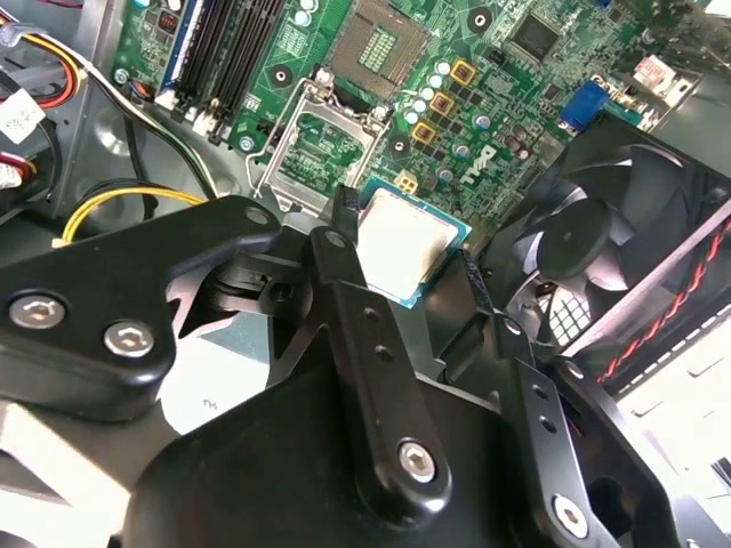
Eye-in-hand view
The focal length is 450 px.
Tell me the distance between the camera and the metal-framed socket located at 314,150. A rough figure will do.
~10 inches

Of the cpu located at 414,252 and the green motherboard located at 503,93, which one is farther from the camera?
the green motherboard

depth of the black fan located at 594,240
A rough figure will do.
~7 inches

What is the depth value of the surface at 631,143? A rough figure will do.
~7 inches

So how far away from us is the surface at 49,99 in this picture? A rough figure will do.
~9 inches

